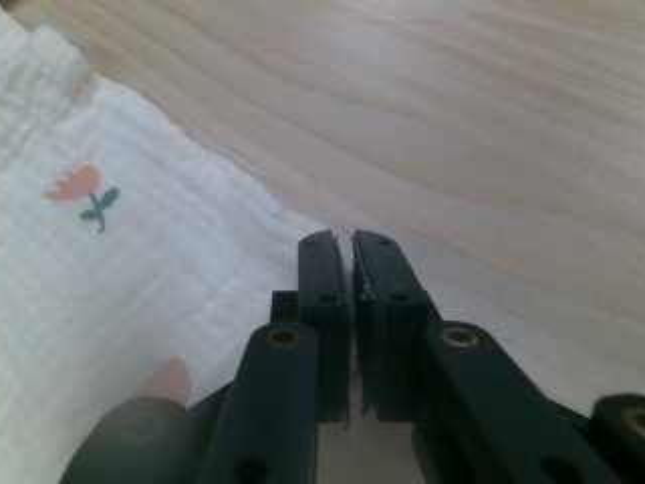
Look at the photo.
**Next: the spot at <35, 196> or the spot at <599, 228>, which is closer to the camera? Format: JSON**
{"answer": "spot at <599, 228>"}

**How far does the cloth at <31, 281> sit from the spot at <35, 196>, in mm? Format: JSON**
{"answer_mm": 32}

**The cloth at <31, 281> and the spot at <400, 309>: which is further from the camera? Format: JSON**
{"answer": "cloth at <31, 281>"}

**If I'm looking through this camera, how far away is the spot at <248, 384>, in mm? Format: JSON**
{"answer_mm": 61}

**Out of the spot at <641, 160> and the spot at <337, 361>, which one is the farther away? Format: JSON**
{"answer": "spot at <641, 160>"}

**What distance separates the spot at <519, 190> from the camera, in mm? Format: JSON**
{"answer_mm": 118}

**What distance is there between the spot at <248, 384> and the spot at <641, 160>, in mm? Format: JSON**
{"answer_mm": 116}

